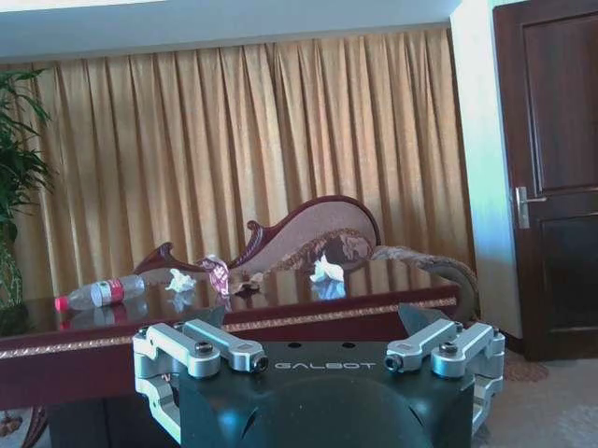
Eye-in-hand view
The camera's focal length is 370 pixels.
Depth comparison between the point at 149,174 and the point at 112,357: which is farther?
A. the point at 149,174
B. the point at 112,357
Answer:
A
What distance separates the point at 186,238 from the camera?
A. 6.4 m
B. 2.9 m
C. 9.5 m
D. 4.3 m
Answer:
B
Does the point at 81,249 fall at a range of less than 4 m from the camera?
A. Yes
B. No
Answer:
A
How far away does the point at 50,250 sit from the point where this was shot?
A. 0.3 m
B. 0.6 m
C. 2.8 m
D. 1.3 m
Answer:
C
